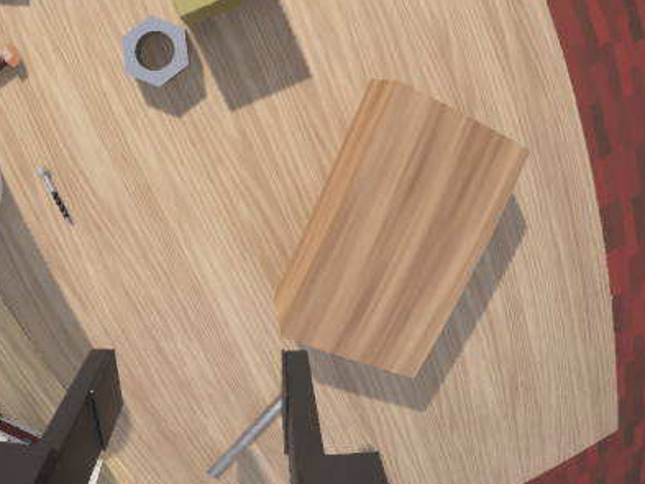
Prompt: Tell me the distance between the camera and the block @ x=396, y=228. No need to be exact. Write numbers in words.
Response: twenty centimetres

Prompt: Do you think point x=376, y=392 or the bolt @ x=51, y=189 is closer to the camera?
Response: the bolt @ x=51, y=189

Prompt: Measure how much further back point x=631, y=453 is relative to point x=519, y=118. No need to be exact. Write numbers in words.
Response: one hundred twenty-six centimetres

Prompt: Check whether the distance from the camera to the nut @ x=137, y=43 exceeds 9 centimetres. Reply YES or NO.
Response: YES

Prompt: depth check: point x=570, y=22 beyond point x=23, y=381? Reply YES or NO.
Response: YES

